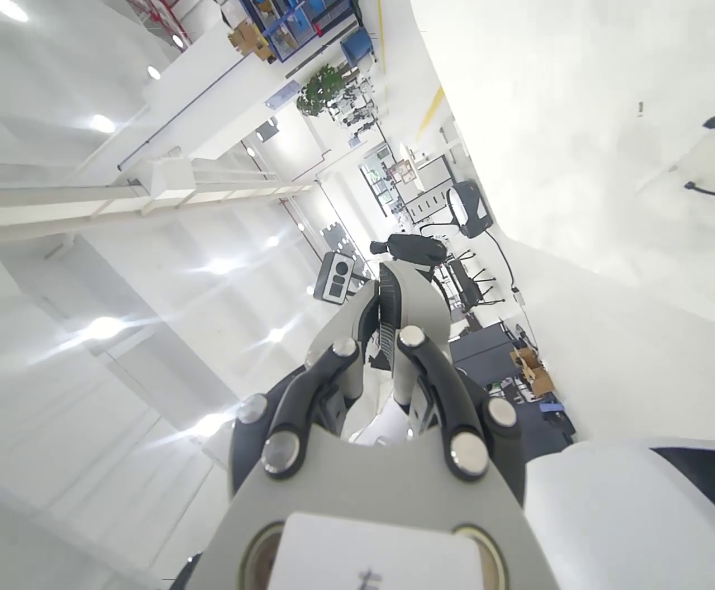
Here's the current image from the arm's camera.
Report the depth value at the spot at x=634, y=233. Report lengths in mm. 273 millimeters.
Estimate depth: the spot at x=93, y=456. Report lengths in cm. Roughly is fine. 316 centimeters.
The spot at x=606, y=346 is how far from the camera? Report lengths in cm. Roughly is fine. 193 centimeters.
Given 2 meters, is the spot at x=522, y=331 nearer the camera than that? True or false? False.
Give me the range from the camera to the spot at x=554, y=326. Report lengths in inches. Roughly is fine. 110 inches.
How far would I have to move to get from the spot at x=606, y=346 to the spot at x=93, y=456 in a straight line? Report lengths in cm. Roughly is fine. 584 centimeters.
